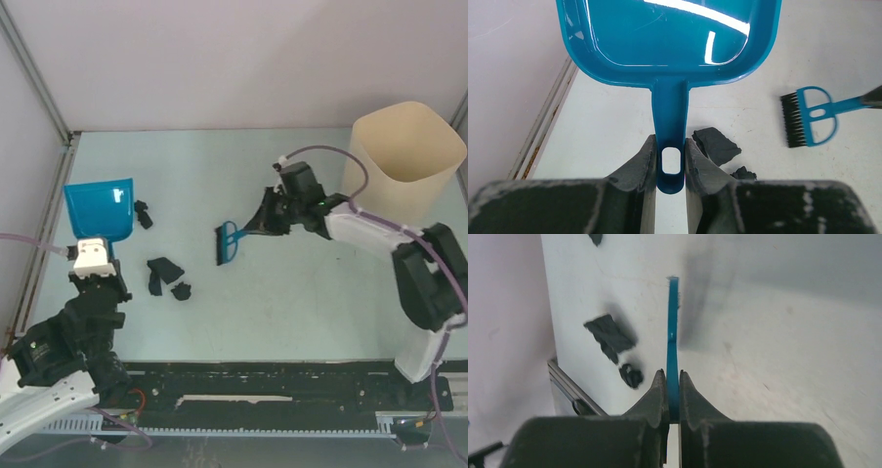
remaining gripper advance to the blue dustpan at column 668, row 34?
Estimated 3.7 cm.
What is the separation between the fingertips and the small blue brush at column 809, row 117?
30.3 cm.
